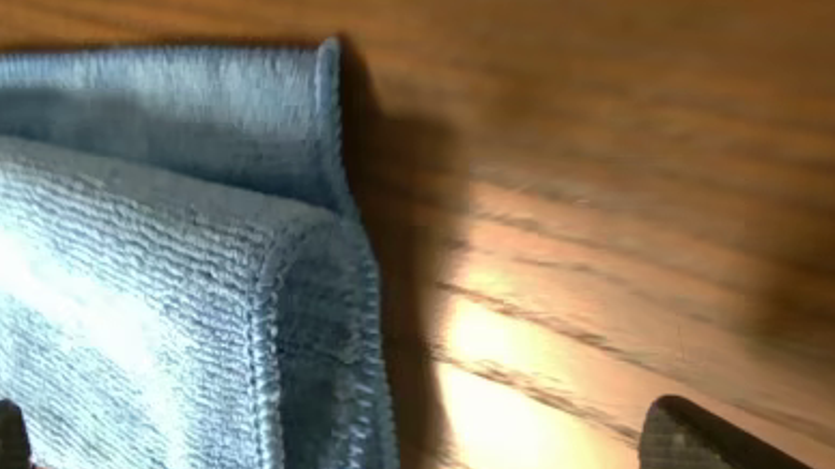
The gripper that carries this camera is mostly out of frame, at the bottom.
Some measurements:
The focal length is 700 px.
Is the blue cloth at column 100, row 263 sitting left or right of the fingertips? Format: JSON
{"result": "left"}

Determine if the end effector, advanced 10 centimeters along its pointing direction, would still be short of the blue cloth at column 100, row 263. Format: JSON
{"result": false}

